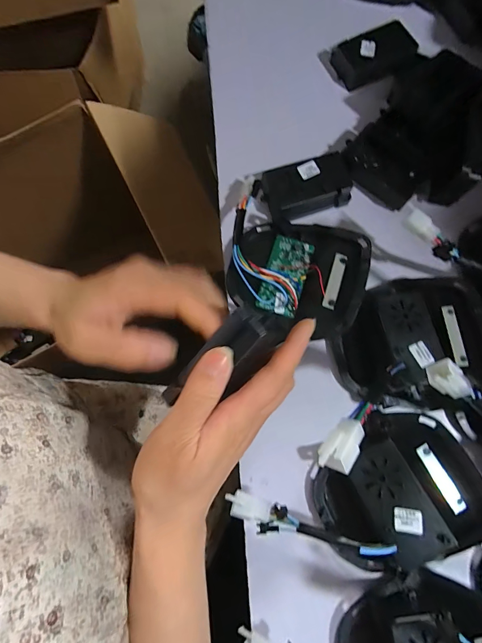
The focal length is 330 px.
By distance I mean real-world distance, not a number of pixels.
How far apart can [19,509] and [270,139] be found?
51.9 cm

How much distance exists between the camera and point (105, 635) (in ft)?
0.616

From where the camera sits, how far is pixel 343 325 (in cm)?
30.5

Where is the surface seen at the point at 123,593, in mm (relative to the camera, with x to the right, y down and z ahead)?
(-74, 171, 212)

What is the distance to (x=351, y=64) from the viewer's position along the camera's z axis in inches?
15.30

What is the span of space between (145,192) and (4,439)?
755mm

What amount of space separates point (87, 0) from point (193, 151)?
421mm

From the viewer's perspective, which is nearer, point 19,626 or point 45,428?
point 19,626

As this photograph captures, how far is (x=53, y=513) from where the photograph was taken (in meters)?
0.202

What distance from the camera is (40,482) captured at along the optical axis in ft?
0.681

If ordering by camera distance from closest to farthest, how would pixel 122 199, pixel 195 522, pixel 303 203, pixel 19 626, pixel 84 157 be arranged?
1. pixel 19 626
2. pixel 195 522
3. pixel 303 203
4. pixel 84 157
5. pixel 122 199

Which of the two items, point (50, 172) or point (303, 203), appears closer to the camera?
point (303, 203)

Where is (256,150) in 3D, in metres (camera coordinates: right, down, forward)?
(0.024, -0.262, 0.506)

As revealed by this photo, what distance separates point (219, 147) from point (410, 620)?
1.873ft

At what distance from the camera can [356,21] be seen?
42.4cm

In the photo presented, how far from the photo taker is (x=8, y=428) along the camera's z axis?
215 millimetres

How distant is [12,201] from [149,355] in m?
0.890

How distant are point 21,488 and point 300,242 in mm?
305

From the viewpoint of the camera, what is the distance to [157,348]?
0.222 m

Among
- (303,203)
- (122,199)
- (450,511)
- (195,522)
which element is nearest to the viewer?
(195,522)

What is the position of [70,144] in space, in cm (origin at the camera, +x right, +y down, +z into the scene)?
(-39.3, -40.9, 76.2)

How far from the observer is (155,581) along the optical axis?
0.668 ft

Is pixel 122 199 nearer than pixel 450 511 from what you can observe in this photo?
No
